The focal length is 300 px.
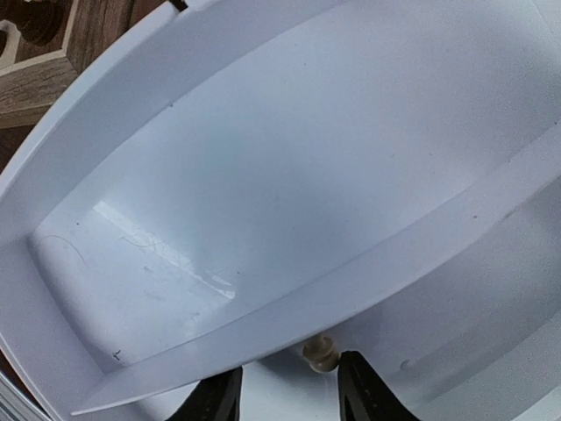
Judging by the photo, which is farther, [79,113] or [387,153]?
[387,153]

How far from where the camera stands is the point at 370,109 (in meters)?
0.087

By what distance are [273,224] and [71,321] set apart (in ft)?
0.349

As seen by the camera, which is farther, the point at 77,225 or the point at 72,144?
the point at 77,225

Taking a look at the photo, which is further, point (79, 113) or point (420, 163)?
point (420, 163)

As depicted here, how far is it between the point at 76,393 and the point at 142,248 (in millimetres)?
76

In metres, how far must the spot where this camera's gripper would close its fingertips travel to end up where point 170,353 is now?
0.044

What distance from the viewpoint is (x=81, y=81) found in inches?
2.33

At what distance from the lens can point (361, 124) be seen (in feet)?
0.288

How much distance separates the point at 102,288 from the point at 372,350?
107mm

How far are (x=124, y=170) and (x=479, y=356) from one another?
0.523ft

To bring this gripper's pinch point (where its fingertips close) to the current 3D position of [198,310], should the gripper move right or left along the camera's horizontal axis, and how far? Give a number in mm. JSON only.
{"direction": "left", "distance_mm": 32}

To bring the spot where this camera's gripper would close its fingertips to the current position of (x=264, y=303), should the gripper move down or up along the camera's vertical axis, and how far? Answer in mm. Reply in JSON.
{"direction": "up", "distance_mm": 23}

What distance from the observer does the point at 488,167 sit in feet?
0.284

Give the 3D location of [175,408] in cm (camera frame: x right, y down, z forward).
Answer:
(-5.2, 9.5, 11.2)

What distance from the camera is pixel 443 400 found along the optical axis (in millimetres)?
100

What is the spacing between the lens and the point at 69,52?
0.234ft

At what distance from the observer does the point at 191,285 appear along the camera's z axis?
0.097 metres

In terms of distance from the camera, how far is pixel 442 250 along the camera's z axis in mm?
71

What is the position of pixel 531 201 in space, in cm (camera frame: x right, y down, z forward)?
(9.5, -0.3, 8.7)

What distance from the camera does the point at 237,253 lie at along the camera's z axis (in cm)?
9.6

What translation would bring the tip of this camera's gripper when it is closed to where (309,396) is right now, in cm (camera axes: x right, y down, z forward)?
(0.8, 2.1, 1.1)

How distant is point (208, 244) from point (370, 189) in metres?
0.055

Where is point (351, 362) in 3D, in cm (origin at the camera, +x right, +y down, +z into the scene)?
(2.1, 4.8, 8.2)

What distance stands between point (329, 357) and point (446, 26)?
0.395 ft
